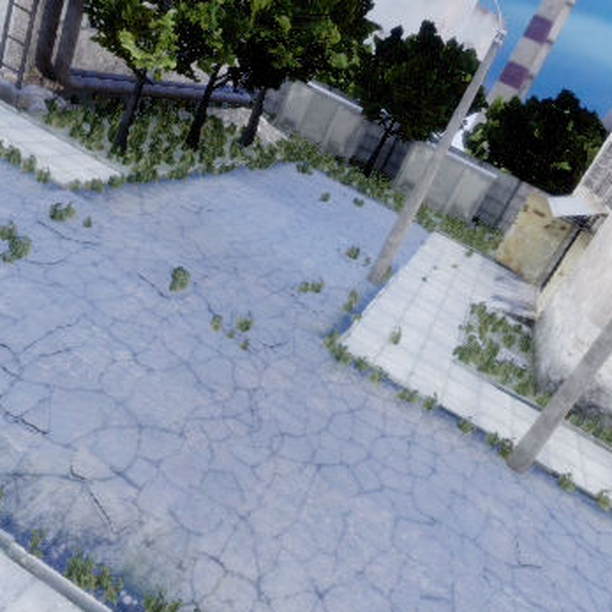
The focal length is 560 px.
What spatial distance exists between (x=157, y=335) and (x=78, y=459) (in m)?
3.93

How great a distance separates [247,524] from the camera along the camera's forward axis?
8.83 meters

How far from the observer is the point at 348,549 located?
921 cm

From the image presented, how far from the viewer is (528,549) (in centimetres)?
1094

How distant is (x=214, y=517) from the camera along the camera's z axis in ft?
28.5

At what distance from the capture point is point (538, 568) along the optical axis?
10648 mm

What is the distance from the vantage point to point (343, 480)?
10.5m

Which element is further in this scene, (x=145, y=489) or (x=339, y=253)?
(x=339, y=253)

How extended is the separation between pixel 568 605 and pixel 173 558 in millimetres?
7105

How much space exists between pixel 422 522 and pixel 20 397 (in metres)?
7.22

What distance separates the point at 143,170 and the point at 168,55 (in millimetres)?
3909

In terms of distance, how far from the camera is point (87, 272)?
13043 mm

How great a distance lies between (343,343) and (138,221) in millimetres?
6934

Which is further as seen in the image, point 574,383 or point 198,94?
point 198,94

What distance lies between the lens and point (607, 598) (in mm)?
10709

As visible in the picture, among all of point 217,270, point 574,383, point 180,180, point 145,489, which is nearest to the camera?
point 145,489

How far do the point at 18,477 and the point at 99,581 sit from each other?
6.42 ft

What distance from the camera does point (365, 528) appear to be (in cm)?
976

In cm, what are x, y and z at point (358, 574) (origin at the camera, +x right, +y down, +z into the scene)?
(83, 412, 888)

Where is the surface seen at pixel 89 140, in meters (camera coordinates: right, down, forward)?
(-7.53, -5.81, 19.62)

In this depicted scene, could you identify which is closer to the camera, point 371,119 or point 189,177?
point 189,177

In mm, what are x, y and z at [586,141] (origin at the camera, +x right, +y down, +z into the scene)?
(18819, -11045, 36853)

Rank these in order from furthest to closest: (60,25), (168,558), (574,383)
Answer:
(60,25)
(574,383)
(168,558)
